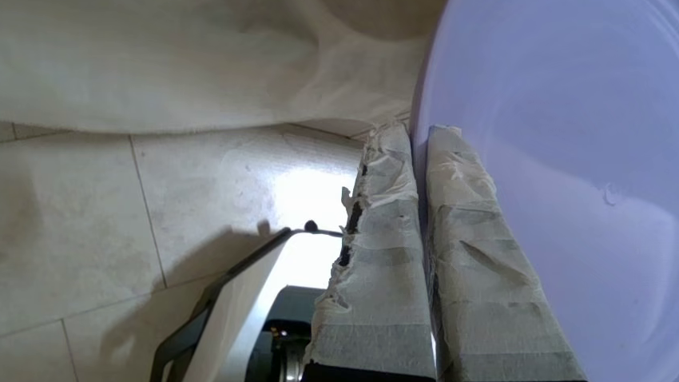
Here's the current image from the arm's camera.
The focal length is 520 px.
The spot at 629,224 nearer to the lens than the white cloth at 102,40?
Yep

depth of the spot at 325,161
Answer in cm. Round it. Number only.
112

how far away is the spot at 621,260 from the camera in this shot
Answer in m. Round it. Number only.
0.18

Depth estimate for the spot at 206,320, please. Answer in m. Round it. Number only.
0.81

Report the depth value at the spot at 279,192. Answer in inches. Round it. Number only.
43

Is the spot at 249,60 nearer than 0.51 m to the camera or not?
Nope

